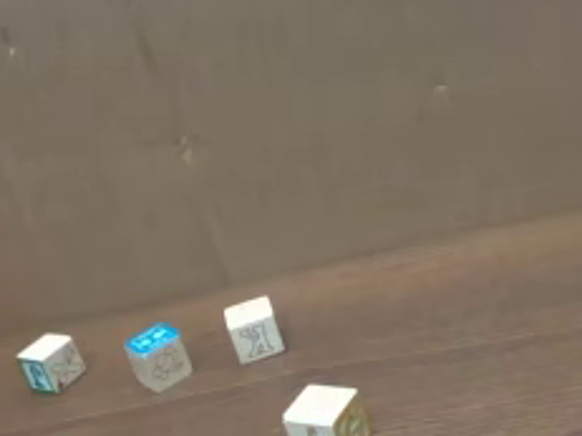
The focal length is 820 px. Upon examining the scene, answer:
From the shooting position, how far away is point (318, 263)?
2.138 ft

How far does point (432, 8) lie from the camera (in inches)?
22.53

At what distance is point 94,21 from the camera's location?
0.599m

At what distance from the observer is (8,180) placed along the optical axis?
0.655 m

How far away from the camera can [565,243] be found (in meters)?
0.566

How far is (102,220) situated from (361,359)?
0.267 m

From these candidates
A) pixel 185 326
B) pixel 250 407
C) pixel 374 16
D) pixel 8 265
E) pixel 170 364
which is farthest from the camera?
pixel 8 265

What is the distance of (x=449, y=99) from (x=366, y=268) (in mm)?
137

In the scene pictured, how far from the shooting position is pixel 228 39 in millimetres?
594

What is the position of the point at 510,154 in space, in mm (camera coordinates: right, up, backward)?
(159, 45, -604)

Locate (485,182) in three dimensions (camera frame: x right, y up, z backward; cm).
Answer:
(14.4, 2.5, -61.2)

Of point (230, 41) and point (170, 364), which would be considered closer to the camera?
point (170, 364)

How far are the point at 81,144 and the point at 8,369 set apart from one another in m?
0.185

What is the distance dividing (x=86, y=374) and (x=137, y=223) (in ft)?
0.434

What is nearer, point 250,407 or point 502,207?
point 250,407

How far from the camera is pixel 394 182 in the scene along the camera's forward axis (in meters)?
0.620

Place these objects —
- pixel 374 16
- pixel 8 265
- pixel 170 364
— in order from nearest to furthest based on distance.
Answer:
pixel 170 364 → pixel 374 16 → pixel 8 265

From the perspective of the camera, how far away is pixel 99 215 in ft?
2.159

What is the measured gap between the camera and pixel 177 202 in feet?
2.117

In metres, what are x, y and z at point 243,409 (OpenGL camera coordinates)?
(-0.029, -0.115, -0.482)

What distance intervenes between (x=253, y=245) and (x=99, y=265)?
131mm

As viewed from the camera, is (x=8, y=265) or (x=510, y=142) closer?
(x=510, y=142)

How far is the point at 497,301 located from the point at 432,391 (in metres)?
0.100
